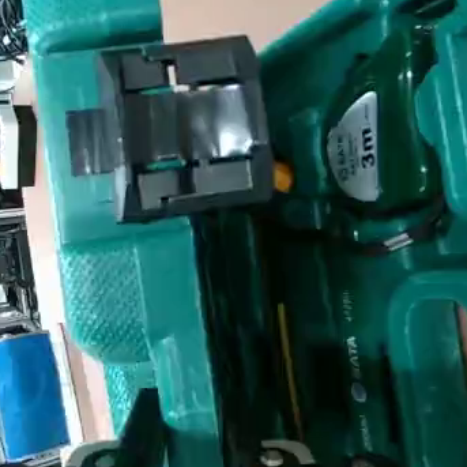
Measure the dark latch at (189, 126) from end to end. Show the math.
Physical span ≈ 5.0 cm
Endpoints: (70, 145), (264, 115)
Apparent span = √((264 − 70)² + (145 − 115)²) = 196 px
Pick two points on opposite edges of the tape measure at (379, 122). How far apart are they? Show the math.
Physical span ≈ 6.5 cm
Endpoints: (376, 51), (383, 217)
Apparent span = √((383 − 376)² + (217 − 51)²) = 166 px
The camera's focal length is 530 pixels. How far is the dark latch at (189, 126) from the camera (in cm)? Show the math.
Distance = focal length × physical span / apparent span = 530 × 5.0 / 196 = 13.5 cm
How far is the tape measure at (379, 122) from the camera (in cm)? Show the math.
Distance = focal length × physical span / apparent span = 530 × 6.5 / 166 = 20.8 cm
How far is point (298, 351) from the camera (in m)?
0.276
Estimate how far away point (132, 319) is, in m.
0.140
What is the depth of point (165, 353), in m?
0.139
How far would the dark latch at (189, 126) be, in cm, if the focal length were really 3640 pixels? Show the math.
Distance = focal length × physical span / apparent span = 3640 × 5.0 / 196 = 92.9 cm
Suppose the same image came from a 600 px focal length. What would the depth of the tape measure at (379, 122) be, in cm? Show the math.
Distance = focal length × physical span / apparent span = 600 × 6.5 / 166 = 23.5 cm
